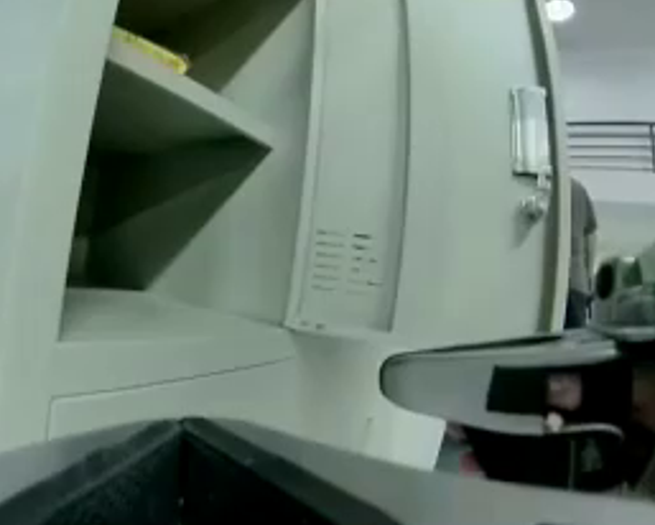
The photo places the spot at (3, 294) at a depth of 5.1 inches.
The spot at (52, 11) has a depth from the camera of 5.6 inches.
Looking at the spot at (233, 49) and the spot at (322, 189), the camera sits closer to the spot at (322, 189).
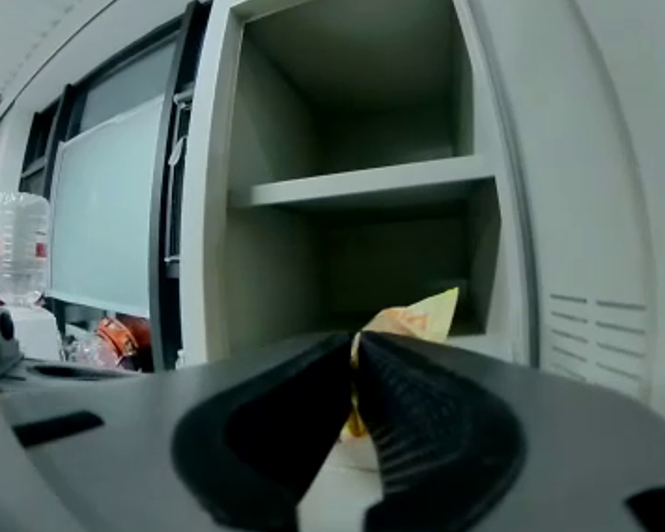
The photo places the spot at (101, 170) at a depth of 59.8 inches.
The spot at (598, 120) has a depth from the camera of 3.3 inches.
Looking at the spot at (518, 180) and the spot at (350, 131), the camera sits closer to the spot at (518, 180).
